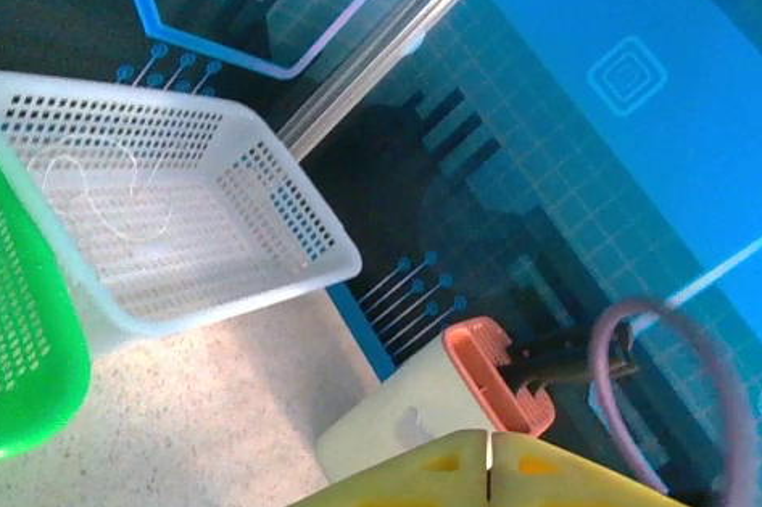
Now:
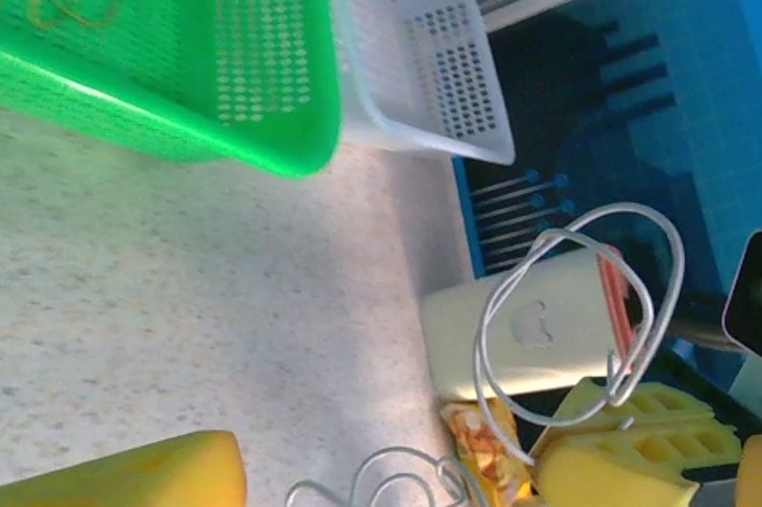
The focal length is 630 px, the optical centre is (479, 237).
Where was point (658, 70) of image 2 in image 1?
[472, 121]
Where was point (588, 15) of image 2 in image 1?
[393, 95]
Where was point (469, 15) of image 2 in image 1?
[271, 150]
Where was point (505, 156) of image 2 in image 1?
[353, 269]
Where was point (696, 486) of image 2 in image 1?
moved
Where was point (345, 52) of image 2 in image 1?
[81, 282]
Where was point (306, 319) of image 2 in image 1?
out of view
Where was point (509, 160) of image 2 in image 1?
[357, 271]
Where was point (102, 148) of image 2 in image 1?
out of view
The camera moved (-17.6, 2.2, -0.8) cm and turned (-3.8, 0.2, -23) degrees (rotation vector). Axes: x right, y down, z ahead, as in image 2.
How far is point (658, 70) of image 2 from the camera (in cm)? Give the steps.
Same point in image 1: (472, 121)
Lens distortion: small
With the camera's turn undone = (472, 121) rotated by (3.8, -0.2, 23) degrees = (525, 85)
Parallax in x = 525 - 658 = -133 px
Pixels from centre = 525 - 479 = 46 px
Depth = (focal length × move right - pixels from centre × move ahead) / parallax = (630 × (-17.6) - 46 × (-0.8)) / (-133) = (-11088 - (-36.8)) / (-133) = -11051.2 / (-133) = 83.1 cm
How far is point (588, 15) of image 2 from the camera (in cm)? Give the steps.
Same point in image 1: (393, 95)
Lens distortion: small
With the camera's turn undone = (393, 95) rotated by (3.8, -0.2, 23) degrees = (461, 28)
Parallax in x = 461 - 588 = -127 px
Pixels from centre = 461 - 479 = -18 px
Depth = (focal length × move right - pixels from centre × move ahead) / parallax = (630 × (-17.6) - (-18) × (-0.8)) / (-127) = (-11088 - 14.4) / (-127) = -11102.4 / (-127) = 87.4 cm
